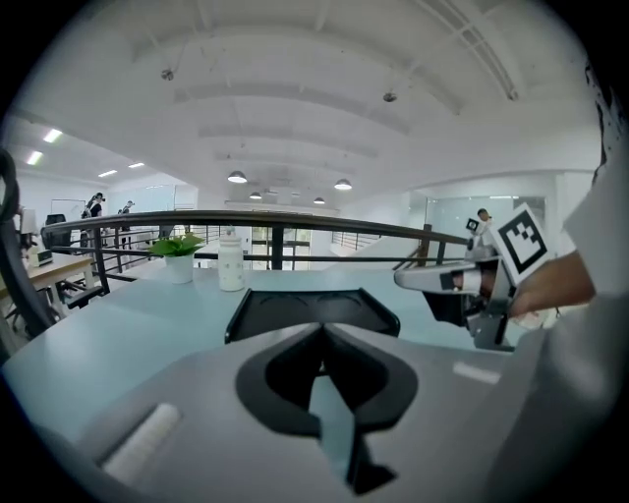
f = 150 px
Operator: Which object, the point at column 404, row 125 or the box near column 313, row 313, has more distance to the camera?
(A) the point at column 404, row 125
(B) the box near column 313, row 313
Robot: (A) the point at column 404, row 125
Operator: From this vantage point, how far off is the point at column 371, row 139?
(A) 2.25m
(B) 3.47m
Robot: (B) 3.47m
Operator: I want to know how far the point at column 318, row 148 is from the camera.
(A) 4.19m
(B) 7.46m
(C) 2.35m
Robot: (A) 4.19m
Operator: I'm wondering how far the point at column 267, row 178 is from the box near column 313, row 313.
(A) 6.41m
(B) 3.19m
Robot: (A) 6.41m
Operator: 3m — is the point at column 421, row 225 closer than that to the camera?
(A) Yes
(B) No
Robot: (B) No
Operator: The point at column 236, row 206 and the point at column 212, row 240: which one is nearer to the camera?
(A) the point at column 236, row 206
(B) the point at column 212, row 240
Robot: (B) the point at column 212, row 240
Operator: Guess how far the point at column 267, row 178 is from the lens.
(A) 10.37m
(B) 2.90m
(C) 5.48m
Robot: (C) 5.48m
